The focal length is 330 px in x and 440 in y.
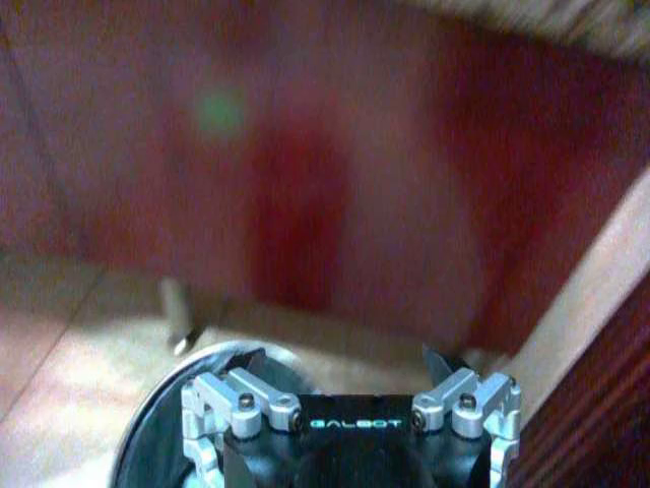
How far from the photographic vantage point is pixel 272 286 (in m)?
0.56

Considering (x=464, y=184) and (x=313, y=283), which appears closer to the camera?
(x=464, y=184)

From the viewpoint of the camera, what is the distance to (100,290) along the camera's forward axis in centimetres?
77.0

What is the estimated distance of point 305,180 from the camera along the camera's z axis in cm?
45.4

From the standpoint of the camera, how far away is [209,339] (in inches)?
28.74

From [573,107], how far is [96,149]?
23.84 inches

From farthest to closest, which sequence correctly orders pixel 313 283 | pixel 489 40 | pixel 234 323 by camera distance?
1. pixel 234 323
2. pixel 313 283
3. pixel 489 40

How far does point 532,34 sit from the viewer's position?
340 mm

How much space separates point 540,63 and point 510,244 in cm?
19.0

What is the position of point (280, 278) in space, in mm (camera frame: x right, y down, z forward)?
(-77, 33, 545)

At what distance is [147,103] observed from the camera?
1.383ft

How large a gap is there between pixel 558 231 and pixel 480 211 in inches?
4.26

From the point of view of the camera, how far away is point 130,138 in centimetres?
44.8

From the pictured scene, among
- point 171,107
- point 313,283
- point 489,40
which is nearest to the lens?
point 489,40

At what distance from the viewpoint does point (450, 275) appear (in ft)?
1.67

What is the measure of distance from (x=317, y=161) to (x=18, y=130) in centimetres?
41.6

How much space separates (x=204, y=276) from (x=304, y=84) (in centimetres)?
30.7

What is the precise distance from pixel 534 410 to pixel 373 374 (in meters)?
0.31

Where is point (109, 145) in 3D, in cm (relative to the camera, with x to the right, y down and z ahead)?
(-30.3, -11.0, 45.6)

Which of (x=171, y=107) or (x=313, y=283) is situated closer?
(x=171, y=107)

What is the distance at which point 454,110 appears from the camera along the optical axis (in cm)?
38.7

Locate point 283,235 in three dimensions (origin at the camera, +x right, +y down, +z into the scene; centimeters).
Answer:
(-6.6, -1.8, 50.2)

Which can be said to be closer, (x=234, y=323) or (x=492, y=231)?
(x=492, y=231)
